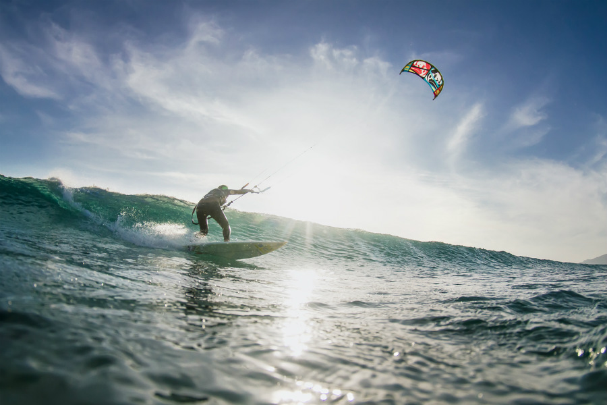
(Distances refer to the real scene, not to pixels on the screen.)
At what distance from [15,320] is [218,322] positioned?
156cm

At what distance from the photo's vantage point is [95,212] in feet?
44.2

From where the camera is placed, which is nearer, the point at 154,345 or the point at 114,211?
the point at 154,345

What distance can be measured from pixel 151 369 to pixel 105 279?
2.88 metres

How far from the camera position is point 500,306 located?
491cm

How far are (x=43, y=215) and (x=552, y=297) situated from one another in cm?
1452

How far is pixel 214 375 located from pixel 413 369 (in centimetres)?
153

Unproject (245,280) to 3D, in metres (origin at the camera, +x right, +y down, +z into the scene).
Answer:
(-1.21, 1.61, 6.31)

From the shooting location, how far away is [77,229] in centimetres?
982

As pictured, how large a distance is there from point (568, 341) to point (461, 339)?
104 centimetres

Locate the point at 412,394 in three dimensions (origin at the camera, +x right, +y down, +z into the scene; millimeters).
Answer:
(723, 1274, 2025)

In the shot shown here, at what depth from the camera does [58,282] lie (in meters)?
3.44

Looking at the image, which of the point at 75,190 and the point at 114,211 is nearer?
the point at 114,211

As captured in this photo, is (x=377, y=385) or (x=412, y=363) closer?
(x=377, y=385)

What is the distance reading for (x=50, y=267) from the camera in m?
4.11

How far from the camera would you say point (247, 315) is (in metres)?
3.51

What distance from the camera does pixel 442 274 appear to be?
12445 millimetres

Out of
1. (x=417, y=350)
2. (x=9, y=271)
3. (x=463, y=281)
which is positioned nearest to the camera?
(x=417, y=350)

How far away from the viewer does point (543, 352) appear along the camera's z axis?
290 centimetres

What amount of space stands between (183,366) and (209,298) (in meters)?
2.19

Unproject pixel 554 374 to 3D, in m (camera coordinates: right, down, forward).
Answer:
(1.97, 1.35, 2.40)

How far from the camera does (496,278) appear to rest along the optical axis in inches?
448

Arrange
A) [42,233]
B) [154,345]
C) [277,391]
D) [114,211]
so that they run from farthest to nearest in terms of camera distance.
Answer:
[114,211] > [42,233] > [154,345] > [277,391]
